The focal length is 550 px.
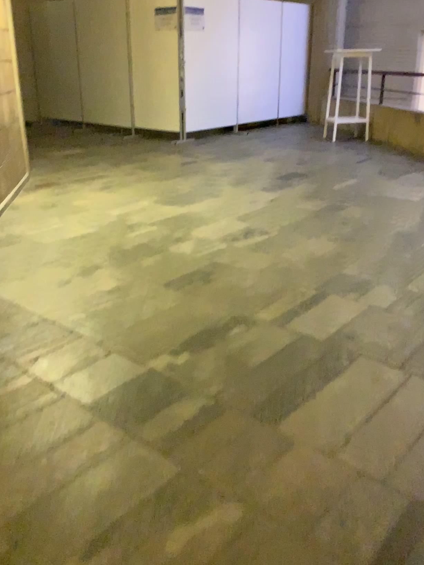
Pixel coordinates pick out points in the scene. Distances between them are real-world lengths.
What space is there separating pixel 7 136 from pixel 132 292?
7.85ft

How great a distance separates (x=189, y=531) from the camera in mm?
1340

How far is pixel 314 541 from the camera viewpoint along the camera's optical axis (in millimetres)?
1317

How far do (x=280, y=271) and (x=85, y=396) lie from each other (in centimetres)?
139

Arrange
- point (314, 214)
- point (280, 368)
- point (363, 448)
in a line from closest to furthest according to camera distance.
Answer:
1. point (363, 448)
2. point (280, 368)
3. point (314, 214)

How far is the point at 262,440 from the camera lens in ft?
5.44

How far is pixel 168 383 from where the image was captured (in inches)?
76.4

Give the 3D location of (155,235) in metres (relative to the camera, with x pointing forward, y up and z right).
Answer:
(3.47, 0.30, -0.35)

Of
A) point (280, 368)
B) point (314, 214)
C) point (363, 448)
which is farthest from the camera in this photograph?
point (314, 214)

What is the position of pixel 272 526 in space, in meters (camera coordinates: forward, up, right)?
(1.36, -0.59, 0.15)

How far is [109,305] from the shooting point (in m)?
2.52

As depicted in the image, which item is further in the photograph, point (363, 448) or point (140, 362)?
point (140, 362)

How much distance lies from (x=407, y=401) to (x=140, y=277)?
4.86 ft

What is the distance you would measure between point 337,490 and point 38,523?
0.76 meters

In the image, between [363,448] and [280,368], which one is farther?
[280,368]

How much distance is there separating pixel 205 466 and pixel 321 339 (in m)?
0.89

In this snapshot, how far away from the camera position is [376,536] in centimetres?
133

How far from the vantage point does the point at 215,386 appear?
193 centimetres

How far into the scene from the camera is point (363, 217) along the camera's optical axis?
391cm

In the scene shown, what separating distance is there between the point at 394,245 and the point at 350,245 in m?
0.27

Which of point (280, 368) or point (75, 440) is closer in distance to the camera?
point (75, 440)

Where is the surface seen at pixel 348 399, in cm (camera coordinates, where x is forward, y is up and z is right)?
(186, -39, 45)

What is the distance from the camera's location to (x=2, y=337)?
7.38 ft
